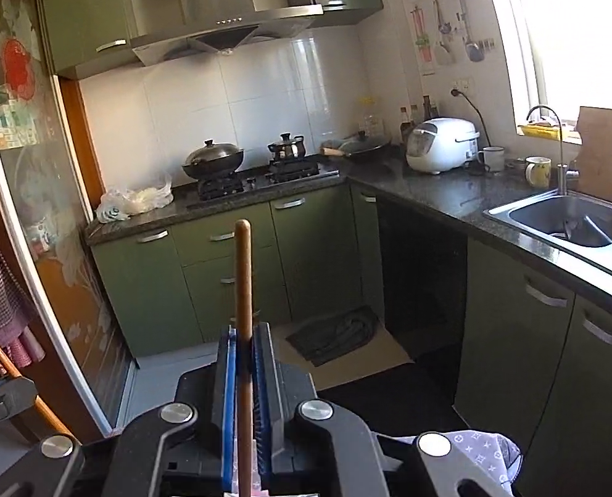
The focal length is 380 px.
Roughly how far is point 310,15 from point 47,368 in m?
1.945

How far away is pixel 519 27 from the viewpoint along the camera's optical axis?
116.9 cm

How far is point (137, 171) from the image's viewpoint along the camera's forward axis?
2003 mm

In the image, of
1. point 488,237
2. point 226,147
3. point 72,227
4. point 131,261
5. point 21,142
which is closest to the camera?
point 488,237

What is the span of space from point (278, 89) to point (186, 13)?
2.326 ft

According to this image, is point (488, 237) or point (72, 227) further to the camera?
point (72, 227)

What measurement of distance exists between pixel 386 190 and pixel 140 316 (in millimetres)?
1305

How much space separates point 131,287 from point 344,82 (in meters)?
1.708

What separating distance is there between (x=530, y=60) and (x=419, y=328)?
118.7cm

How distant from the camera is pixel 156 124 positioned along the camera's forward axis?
1.965 meters

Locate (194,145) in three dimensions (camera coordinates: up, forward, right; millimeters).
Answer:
(593, 2056, -628)

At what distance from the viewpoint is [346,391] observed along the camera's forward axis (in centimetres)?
155.2

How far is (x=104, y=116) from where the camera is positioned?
6.113ft

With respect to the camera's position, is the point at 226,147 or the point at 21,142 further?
the point at 226,147

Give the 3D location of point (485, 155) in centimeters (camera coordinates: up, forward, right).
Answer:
(37.9, 143.2, 76.5)

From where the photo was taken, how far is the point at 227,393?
0.088m

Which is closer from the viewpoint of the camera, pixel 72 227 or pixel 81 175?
pixel 72 227

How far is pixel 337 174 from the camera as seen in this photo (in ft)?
5.952

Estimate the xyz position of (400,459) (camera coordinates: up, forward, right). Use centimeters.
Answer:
(-4.4, 7.1, 2.2)

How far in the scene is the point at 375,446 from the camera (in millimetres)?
69

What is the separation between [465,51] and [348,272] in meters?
1.241

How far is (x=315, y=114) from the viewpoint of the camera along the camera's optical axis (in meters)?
2.191

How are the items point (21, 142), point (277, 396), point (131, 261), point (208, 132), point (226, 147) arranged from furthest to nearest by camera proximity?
1. point (208, 132)
2. point (226, 147)
3. point (131, 261)
4. point (21, 142)
5. point (277, 396)
